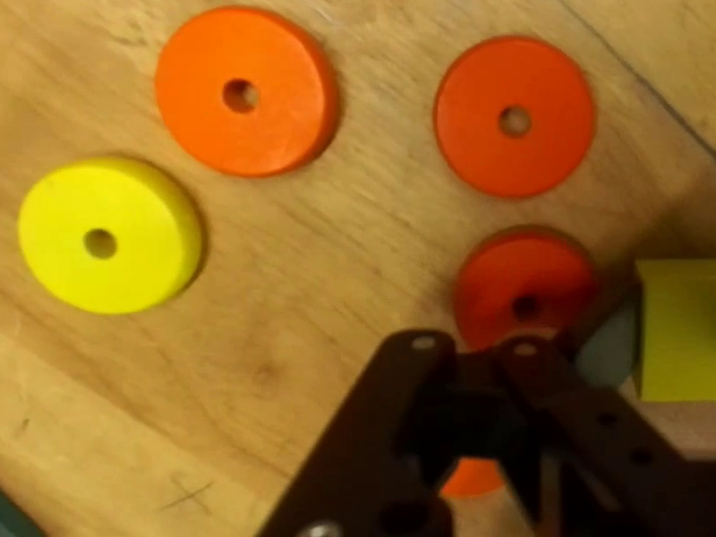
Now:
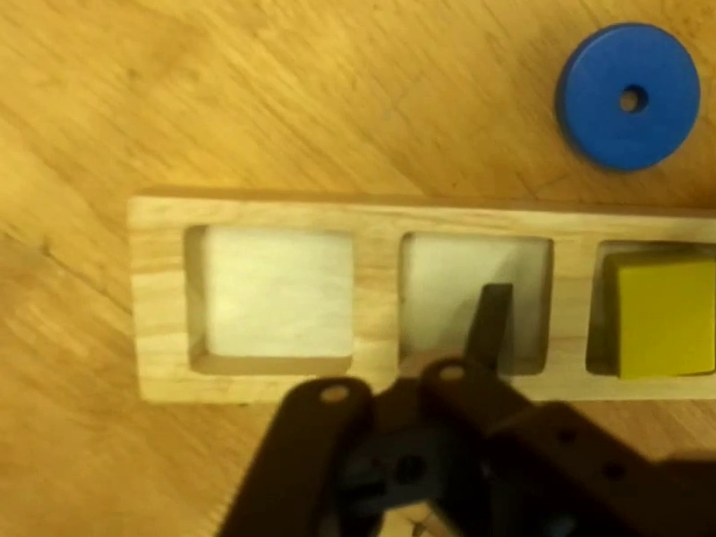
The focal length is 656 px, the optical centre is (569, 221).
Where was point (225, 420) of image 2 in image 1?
out of view
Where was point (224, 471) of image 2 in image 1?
out of view
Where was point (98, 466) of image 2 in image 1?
out of view
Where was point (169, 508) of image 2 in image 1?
out of view
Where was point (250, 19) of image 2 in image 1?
out of view
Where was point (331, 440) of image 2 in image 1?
on the gripper
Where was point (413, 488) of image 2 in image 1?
on the gripper
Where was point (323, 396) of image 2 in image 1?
on the gripper
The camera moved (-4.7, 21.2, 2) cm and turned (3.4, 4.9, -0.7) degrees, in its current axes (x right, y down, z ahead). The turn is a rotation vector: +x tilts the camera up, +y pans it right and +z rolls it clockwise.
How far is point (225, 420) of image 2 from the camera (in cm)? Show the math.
Match in image 1: out of view, so can't triangulate
Estimated depth ~ 18.0 cm
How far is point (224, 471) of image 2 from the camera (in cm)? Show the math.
Match in image 1: out of view, so can't triangulate
Estimated depth ~ 18.3 cm
